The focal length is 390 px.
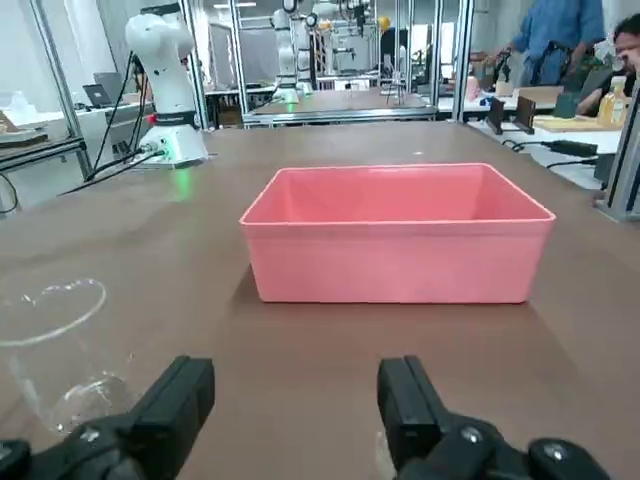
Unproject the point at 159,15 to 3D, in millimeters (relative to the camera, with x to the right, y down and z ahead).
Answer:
(-441, -616, 1033)

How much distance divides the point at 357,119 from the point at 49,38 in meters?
1.53

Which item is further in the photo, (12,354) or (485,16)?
(485,16)

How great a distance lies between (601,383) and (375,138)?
1.19m

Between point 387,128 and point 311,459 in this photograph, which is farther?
point 387,128

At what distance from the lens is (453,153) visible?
1.12 meters

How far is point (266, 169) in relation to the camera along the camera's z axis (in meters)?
1.05

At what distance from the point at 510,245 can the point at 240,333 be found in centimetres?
28.7

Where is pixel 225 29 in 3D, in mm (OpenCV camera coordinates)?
(-1421, -3125, 5589)

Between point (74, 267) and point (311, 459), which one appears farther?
point (74, 267)

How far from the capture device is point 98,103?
12.517ft

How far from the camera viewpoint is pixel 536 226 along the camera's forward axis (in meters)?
0.37

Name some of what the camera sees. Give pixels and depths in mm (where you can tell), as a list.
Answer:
- waste liquid container [394,265]: 407 mm
- larger clear beaker [59,344]

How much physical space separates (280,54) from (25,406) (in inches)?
113.10

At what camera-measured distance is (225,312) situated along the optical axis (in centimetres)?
43.4

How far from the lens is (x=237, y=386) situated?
331 mm

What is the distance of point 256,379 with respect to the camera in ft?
1.11

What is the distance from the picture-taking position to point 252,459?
26.8cm
